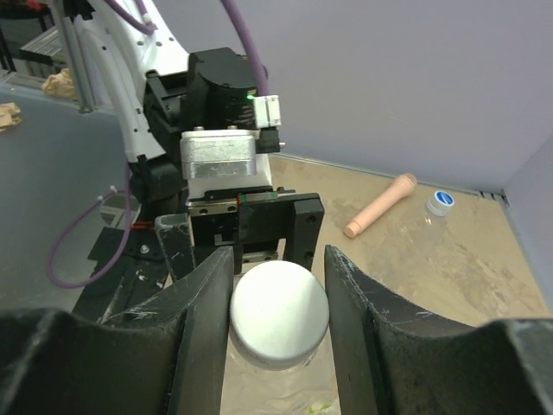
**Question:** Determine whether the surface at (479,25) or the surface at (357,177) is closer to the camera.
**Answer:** the surface at (479,25)

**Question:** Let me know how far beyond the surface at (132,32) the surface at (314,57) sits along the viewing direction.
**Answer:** 0.329 m

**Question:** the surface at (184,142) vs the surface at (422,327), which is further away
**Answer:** the surface at (184,142)

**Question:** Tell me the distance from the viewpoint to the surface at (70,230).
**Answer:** 0.563 m

